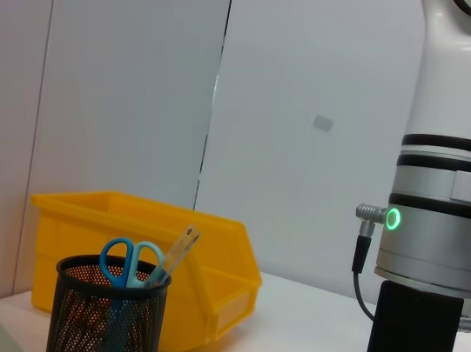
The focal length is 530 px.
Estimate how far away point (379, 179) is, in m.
0.828
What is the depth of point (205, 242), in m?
0.605
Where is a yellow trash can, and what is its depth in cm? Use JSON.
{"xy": [225, 302], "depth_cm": 49.6}
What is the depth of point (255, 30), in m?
0.891
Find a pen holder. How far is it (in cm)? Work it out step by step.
Pixel: (106, 328)
Endpoints: (50, 326), (157, 340)
Span in the image = sqrt((157 - 50)^2 + (340 - 326)^2) = 108 px
True span: about 7.6 cm
Depth = focal length * true span / span in the image = 530 * 7.6 / 108 = 37.3 cm
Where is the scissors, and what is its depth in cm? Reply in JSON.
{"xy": [127, 280], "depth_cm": 40.6}
